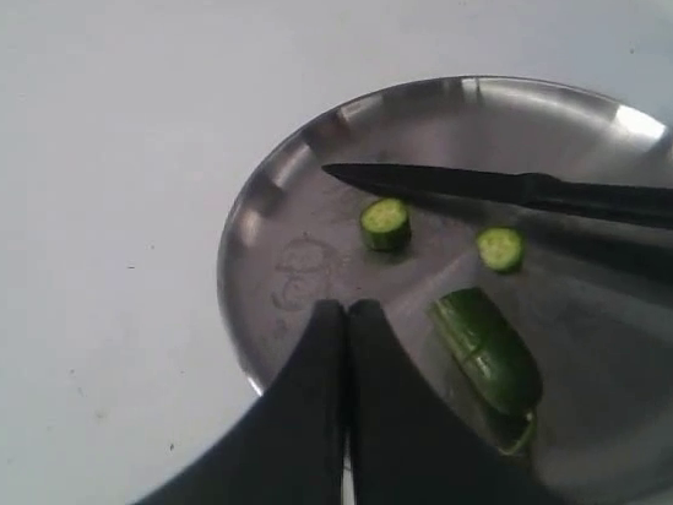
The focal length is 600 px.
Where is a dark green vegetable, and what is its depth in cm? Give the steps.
Location: (486, 346)
Opposite edges: (448, 294), (532, 410)
Span in pixels = sqrt((532 - 448)^2 + (410 - 294)^2) = 143 px
True span: about 5.5 cm
Depth = focal length * true span / span in pixels = 600 * 5.5 / 143 = 23.1 cm
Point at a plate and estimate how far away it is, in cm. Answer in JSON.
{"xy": [619, 309], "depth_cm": 25.8}
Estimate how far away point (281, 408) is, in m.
0.078
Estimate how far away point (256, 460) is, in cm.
6.7
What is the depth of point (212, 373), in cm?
25.2
